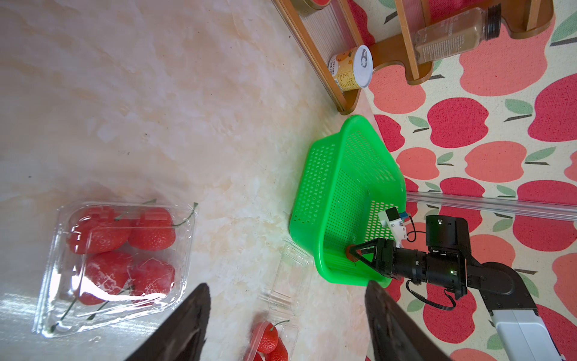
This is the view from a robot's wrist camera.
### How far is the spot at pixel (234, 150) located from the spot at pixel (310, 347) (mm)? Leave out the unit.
431

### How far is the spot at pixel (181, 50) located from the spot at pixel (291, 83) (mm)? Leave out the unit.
185

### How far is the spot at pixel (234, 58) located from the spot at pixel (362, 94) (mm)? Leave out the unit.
413

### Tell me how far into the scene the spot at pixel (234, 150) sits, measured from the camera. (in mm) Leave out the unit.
290

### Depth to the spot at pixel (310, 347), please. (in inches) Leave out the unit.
17.3

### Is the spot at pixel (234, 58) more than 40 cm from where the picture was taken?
No.

